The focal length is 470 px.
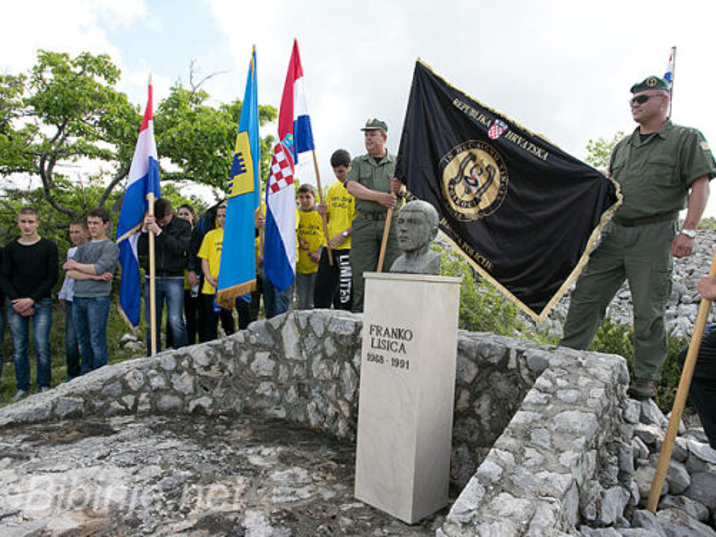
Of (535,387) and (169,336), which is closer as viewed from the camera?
(535,387)

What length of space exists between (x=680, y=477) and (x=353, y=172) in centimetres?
367

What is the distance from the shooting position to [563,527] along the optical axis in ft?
6.72

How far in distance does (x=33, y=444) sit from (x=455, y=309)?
354 cm

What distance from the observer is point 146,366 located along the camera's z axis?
15.5ft

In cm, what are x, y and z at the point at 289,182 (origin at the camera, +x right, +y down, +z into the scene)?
(-74, -93, 515)

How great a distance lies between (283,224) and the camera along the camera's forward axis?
16.8 ft

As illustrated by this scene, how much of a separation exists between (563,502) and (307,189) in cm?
484

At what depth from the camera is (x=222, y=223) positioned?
613 centimetres

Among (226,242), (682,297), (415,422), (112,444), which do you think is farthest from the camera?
(682,297)

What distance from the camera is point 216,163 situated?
35.4ft

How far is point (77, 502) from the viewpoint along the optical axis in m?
2.99

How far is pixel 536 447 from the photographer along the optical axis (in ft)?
7.84

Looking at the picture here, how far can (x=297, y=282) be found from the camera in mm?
6353

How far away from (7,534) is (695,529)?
3.85 metres

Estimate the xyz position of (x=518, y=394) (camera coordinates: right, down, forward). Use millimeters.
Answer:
(1108, 873, 3234)

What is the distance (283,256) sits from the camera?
5.09 metres

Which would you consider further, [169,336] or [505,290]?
[169,336]

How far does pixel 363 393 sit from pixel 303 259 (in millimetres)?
3124

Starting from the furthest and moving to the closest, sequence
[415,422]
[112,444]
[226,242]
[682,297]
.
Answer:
[682,297], [226,242], [112,444], [415,422]

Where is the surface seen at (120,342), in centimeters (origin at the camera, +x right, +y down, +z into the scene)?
(-467, 145, 955)

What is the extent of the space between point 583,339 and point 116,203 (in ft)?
36.5

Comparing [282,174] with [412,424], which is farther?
[282,174]
